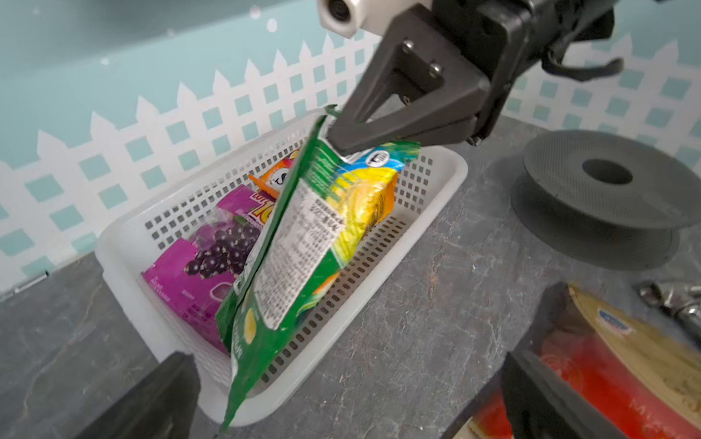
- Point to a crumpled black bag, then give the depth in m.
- No crumpled black bag in view, so I can't say.
- Let me know the depth of pixel <422, 417>. Report lengths in m.
- Around 0.303 meters
- Which of these two is further from the camera: pixel <648, 156>, the green candy bag?
- Pixel <648, 156>
